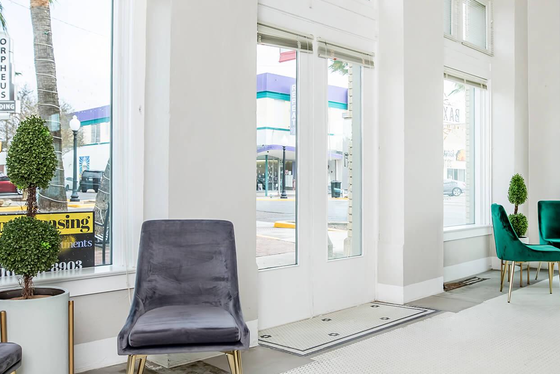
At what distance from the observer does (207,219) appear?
10.4 feet

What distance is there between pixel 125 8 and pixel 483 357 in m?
3.25

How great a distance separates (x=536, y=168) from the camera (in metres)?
7.00

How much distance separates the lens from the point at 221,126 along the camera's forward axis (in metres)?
3.75

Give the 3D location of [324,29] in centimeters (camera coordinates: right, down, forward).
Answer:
(40, -138, 482)

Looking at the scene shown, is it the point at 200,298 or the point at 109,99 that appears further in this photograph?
the point at 109,99

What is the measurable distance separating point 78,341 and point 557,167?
598 centimetres

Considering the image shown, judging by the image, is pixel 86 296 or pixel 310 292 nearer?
pixel 86 296

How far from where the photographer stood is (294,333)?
13.9 feet

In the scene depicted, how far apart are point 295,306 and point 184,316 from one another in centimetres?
214

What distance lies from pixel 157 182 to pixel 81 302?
83 centimetres

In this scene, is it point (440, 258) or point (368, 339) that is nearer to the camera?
point (368, 339)

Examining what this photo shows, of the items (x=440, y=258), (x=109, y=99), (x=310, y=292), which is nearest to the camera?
(x=109, y=99)

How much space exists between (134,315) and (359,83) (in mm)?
3332

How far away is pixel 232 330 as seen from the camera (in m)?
2.38

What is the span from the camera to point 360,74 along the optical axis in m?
5.24

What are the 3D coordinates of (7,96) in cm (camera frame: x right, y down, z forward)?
(-151, -51, 319)

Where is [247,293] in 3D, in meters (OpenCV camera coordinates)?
(-0.22, 0.74, 3.90)

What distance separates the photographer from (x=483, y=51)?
22.3ft

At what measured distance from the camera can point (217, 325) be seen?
2.40 m

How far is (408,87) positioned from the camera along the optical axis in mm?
5213

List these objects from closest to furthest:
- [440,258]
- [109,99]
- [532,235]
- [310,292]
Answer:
[109,99] < [310,292] < [440,258] < [532,235]

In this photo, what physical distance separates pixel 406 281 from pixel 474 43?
329cm
